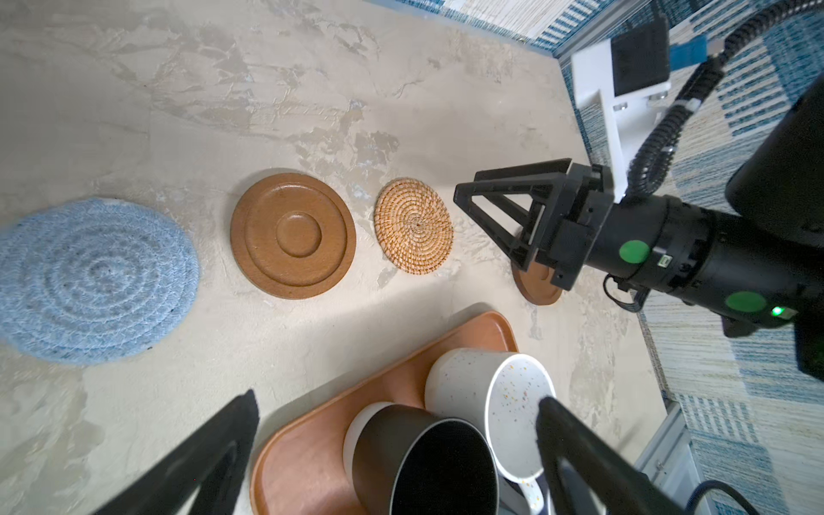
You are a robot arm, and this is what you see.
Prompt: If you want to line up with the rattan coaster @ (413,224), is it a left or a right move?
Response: right

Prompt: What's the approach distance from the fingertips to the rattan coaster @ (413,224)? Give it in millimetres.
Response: roughly 250mm

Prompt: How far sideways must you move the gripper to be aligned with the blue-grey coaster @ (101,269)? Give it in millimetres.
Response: 197mm to the left

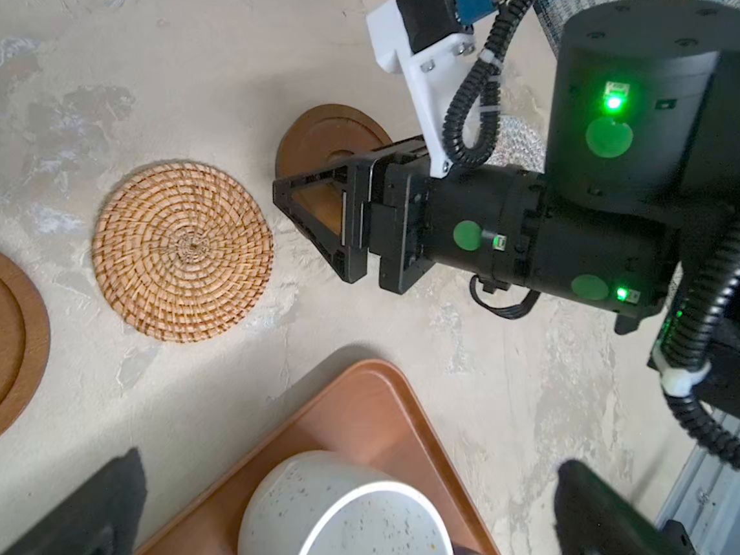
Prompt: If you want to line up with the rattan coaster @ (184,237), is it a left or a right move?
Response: left

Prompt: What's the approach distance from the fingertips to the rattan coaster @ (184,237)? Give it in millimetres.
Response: roughly 185mm

